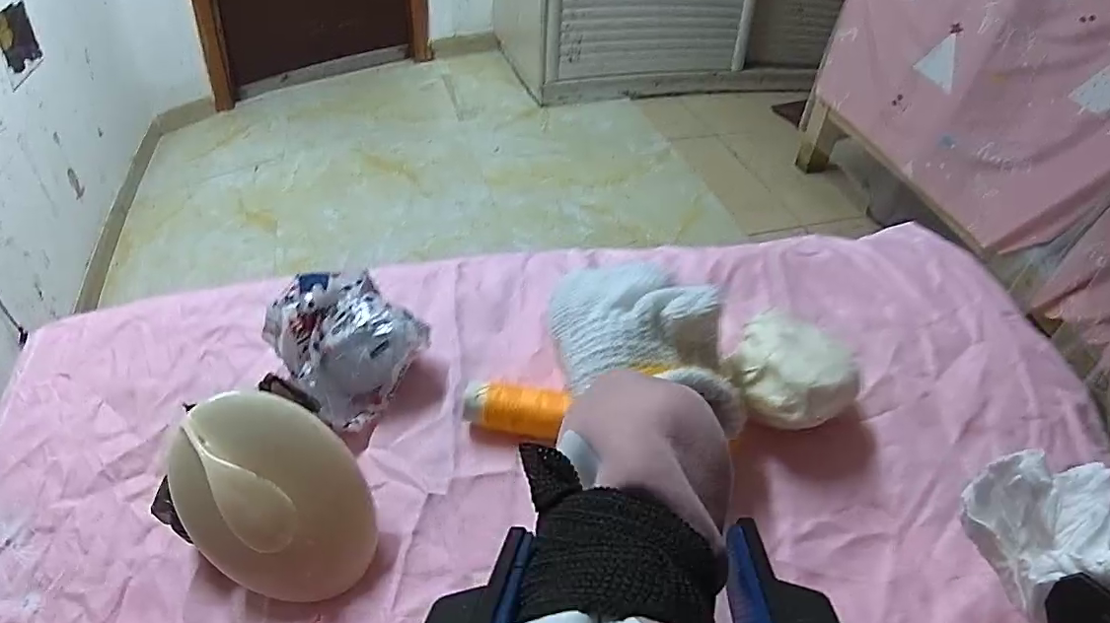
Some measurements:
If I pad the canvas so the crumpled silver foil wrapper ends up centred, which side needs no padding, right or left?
right

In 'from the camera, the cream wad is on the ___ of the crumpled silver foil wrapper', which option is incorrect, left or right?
left

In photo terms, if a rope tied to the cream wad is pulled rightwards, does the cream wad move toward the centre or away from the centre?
away from the centre

